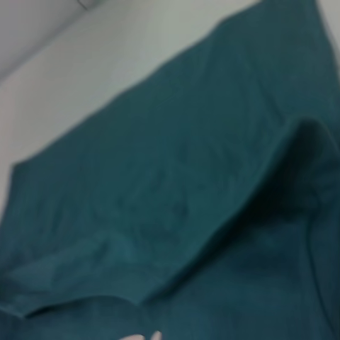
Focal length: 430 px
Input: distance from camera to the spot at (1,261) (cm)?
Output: About 58.8 cm.
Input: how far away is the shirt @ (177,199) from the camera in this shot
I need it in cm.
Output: About 40.7 cm.
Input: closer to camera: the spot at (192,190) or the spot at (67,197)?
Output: The spot at (192,190).
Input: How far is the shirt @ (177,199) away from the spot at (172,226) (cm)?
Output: About 3.0 cm.
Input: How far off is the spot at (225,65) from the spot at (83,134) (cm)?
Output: About 25.7 cm.
